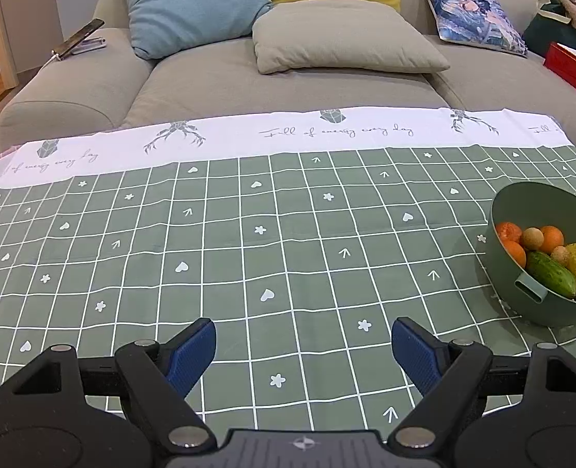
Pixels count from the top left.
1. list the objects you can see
A table with a green checked cloth, a bowl of produce, a sofa with cushions behind it, and dark gripper parts along the bottom edge.
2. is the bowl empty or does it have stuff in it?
It has stuff in it, including orange-red and green produce.
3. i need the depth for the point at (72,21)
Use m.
1.241 meters, roughly.
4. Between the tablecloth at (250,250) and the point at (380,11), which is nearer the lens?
I'd say the tablecloth at (250,250).
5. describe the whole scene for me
A table covered with a green and white checked cloth fills most of the view, with a dark green bowl of fruit and vegetables at the right edge. Behind it is a beige sofa with several cushions. Black and blue-grey gripper parts show along the bottom of the frame.
